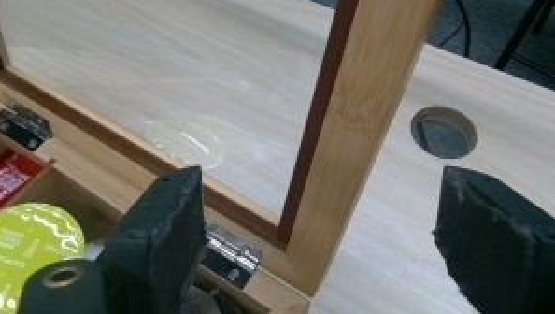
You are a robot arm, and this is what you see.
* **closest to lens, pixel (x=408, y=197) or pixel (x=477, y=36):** Pixel (x=408, y=197)
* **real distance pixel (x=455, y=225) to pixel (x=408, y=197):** 19.6 centimetres
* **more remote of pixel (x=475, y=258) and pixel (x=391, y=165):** Pixel (x=391, y=165)
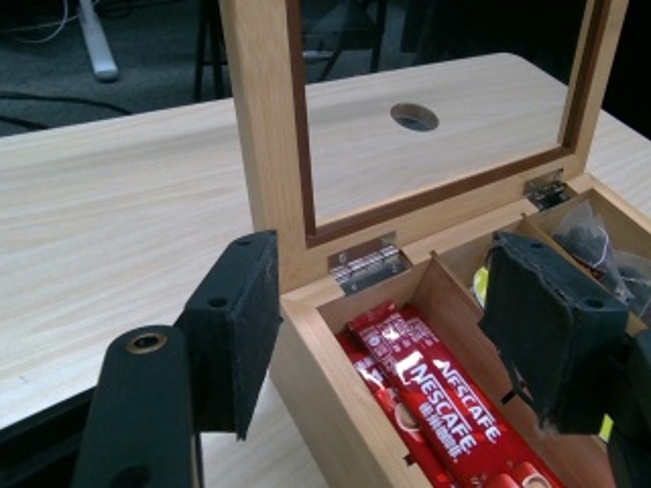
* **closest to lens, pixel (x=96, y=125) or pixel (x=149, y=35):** Pixel (x=96, y=125)
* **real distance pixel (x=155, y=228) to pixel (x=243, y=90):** 17.9 centimetres
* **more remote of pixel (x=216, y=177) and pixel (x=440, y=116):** Pixel (x=216, y=177)
